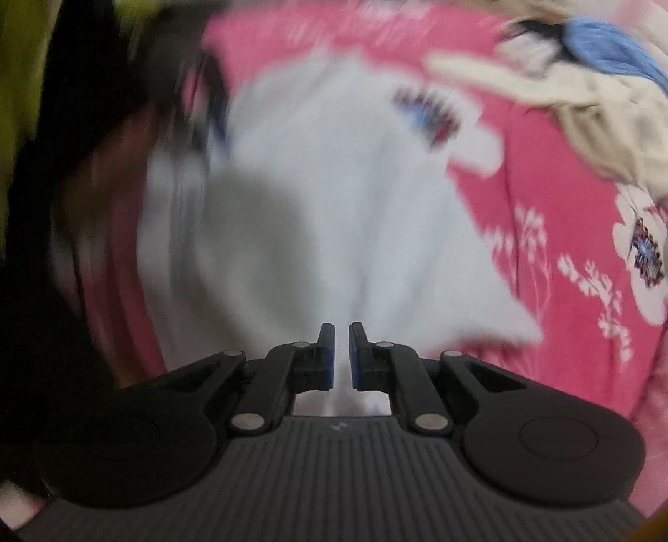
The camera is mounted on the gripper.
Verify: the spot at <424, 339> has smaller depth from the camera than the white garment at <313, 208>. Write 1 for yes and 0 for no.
1

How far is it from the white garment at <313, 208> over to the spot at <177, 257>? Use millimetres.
146 millimetres

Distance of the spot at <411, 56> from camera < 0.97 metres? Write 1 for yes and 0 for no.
1

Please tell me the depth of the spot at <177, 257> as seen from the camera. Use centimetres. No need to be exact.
28 centimetres

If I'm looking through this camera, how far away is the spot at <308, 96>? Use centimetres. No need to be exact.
41 centimetres

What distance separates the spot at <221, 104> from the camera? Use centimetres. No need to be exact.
34 centimetres

